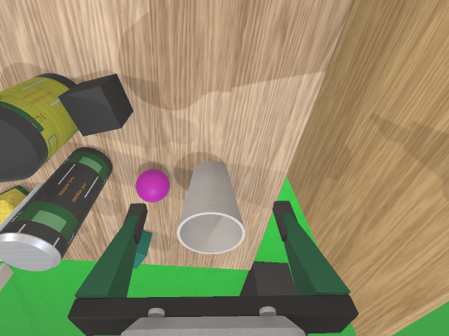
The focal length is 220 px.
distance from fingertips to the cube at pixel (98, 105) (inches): 6.0
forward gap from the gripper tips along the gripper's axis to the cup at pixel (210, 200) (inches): 2.9
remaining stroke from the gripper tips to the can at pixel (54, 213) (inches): 2.0
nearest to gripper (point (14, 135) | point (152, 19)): point (14, 135)
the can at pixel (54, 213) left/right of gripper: left
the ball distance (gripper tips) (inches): 6.5
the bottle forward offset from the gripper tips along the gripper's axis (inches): 2.2
